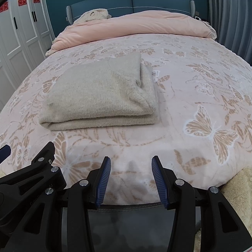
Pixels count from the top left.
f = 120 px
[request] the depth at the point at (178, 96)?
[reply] 0.269 metres
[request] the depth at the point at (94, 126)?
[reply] 0.228 metres
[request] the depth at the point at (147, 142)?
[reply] 0.204 metres
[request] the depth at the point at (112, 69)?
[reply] 0.257 metres
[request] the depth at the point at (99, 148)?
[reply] 0.206 metres
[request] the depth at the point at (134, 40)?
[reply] 0.655 metres
